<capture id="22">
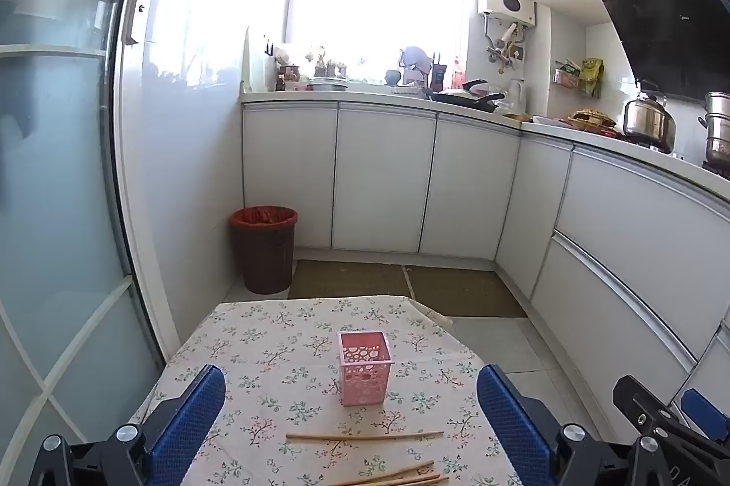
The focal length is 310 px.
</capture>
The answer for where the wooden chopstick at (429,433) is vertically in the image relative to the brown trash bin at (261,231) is down.
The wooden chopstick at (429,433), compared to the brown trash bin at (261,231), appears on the right side in the image.
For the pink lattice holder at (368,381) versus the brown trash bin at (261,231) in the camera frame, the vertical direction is down.
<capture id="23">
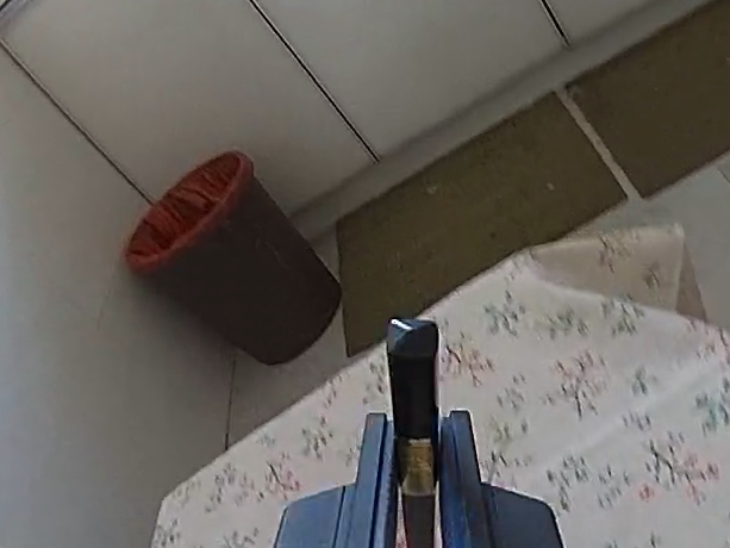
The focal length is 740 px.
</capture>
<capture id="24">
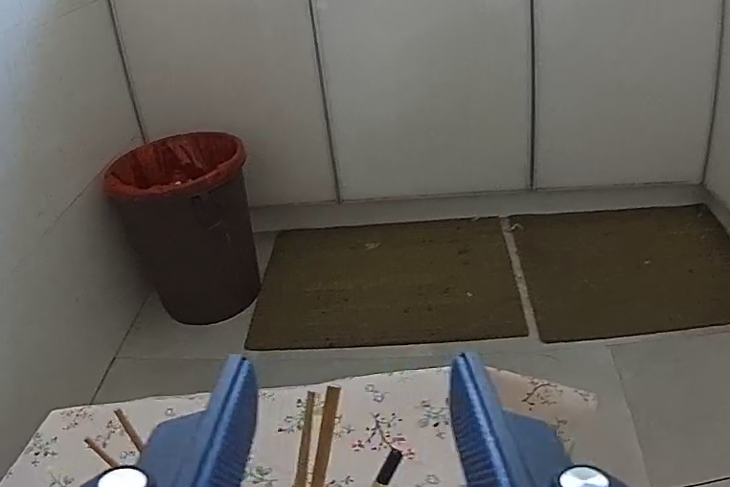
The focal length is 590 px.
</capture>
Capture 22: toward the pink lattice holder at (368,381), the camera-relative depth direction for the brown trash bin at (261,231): closer
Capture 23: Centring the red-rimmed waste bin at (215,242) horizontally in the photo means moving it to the right.
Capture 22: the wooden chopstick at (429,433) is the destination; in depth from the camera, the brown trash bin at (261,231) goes closer
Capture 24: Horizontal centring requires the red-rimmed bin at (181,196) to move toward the right.
